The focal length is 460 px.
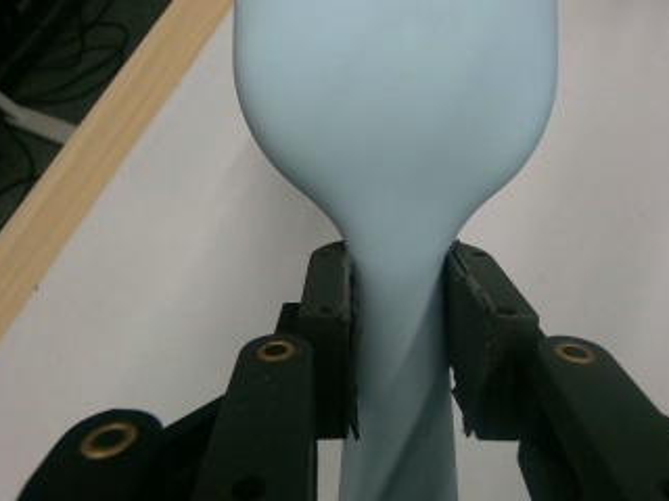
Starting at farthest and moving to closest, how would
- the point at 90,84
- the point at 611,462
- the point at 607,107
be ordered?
the point at 90,84
the point at 607,107
the point at 611,462

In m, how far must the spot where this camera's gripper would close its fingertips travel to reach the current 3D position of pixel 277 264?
0.207

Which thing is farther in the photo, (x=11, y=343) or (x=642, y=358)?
(x=11, y=343)

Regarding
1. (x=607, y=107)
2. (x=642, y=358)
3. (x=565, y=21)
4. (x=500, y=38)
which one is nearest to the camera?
(x=500, y=38)

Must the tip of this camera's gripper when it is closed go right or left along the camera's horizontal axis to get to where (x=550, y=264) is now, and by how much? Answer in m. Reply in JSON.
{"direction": "right", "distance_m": 0.116}

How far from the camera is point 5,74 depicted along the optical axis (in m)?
1.591

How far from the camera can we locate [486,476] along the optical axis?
0.236m

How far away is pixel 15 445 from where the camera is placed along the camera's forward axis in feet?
1.016

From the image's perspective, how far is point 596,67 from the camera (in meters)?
0.308

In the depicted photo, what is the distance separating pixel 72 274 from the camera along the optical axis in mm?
352

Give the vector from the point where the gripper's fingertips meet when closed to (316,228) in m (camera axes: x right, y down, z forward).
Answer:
(-0.027, -0.023, 0.202)

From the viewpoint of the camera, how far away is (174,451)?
0.064 metres

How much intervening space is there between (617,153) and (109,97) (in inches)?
17.37

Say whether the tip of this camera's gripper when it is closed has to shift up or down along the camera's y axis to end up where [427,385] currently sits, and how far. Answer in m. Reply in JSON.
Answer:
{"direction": "down", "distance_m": 0.020}

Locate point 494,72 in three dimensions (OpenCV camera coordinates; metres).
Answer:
(0.029, -0.032, 0.080)

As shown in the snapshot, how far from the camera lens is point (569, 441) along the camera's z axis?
0.180 feet

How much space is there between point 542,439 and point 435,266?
0.040 meters

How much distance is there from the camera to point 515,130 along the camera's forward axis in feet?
0.272

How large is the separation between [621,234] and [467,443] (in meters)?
0.154

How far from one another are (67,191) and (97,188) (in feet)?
0.102

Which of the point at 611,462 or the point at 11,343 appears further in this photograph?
the point at 11,343

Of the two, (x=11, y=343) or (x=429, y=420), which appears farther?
(x=11, y=343)

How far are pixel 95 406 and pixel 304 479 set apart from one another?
0.312 metres

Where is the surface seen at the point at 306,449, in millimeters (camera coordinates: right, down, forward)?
(-3, 23, 53)

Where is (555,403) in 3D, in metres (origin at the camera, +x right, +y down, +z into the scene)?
(0.030, 0.021, 0.061)

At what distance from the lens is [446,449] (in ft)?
0.300
